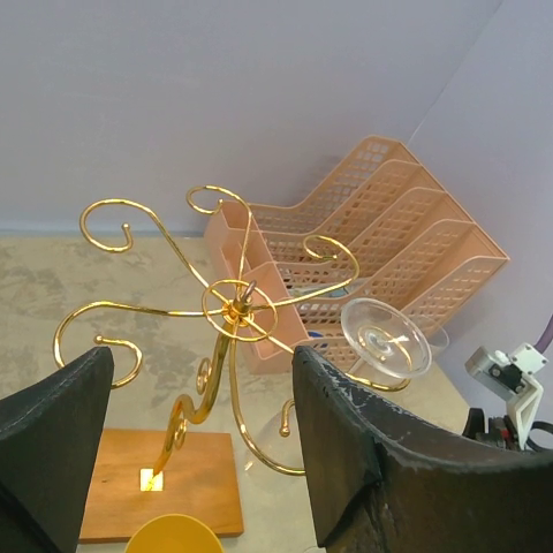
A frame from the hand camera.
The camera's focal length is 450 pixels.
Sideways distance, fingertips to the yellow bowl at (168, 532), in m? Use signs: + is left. +0.039
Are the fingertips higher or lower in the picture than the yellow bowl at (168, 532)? higher
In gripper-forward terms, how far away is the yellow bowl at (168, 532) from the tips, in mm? 10
